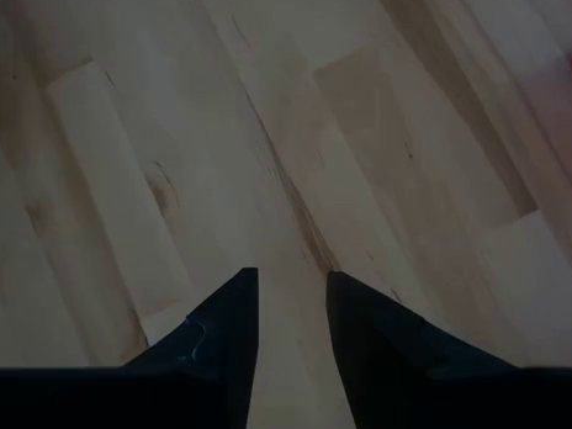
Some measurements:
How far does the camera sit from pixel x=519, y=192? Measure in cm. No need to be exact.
28 cm.
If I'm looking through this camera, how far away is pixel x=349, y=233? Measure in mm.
277 mm.
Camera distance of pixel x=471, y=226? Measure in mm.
276 mm.
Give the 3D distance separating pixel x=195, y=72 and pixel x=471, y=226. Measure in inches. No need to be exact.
9 in.
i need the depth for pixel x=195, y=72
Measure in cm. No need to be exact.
29 cm.
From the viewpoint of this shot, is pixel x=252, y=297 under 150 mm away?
Yes.
